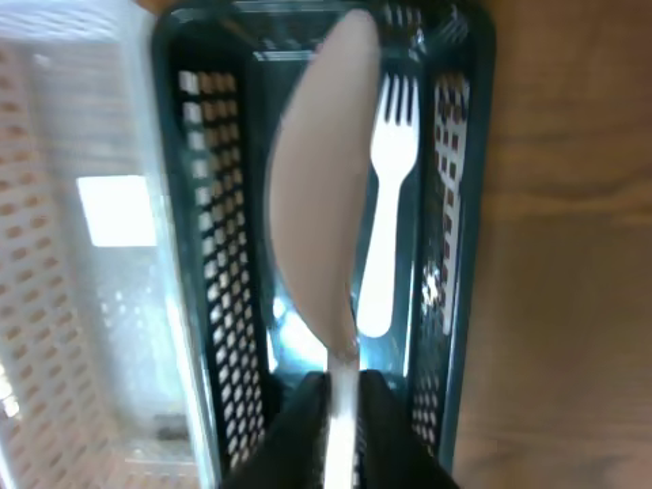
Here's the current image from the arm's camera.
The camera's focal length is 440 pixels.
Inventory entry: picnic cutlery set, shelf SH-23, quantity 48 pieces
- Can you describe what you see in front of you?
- A utensil with a white handle and a broad beige end is held above a dark green basket containing a white fork, with a pale basket to the left and a wooden surface to the right.
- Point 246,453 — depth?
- ~27.5 centimeters
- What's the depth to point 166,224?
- ~18.8 centimeters
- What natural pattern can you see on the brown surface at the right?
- Woodgrain
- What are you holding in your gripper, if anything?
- I'm holding a utensil with a white handle and a broad, rounded beige end.
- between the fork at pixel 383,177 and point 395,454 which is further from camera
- the fork at pixel 383,177
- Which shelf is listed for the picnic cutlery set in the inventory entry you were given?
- Shelf SH-23
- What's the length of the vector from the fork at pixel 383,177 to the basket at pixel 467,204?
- ~8.4 centimeters
